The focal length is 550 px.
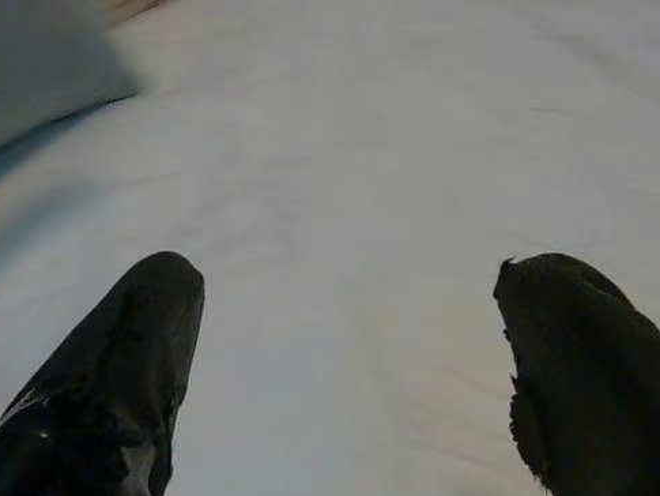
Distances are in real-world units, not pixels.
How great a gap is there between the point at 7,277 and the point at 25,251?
21 mm

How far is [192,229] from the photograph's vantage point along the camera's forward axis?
12.93 inches

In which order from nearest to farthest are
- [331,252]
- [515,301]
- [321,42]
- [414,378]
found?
[515,301] < [414,378] < [331,252] < [321,42]

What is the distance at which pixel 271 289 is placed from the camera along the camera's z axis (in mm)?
291

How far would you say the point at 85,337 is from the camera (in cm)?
7.1

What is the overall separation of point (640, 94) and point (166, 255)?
0.410 meters

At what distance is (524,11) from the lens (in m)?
0.517

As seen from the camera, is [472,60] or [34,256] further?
[472,60]

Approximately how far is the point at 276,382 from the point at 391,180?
0.512 feet

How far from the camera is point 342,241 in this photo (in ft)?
1.030

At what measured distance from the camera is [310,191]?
34.8 centimetres

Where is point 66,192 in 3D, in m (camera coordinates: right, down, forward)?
(-0.175, -0.036, 0.361)

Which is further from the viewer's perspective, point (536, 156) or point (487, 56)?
point (487, 56)

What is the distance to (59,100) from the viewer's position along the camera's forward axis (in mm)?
405

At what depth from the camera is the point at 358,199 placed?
34.0 centimetres

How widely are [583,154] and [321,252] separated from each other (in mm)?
184

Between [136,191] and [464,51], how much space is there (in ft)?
0.972

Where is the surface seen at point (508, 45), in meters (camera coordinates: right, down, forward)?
(0.151, -0.172, 0.471)

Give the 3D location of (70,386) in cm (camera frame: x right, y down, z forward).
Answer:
(-3.0, 1.6, 6.3)

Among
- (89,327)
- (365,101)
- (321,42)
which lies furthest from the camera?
(321,42)

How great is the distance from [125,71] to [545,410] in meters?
0.470

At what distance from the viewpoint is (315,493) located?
0.217 meters

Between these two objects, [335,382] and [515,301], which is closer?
[515,301]
